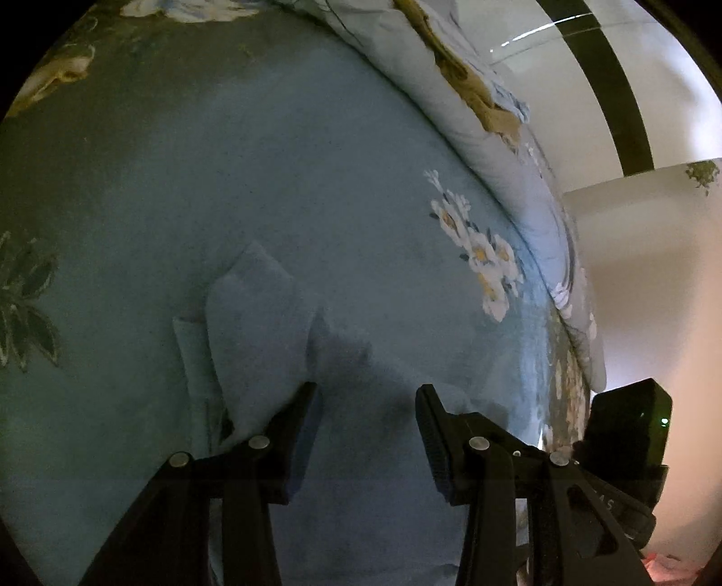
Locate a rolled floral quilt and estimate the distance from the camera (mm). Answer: (474, 113), 281 millimeters
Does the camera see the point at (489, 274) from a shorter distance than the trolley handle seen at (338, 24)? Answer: I can't find the trolley handle in this picture.
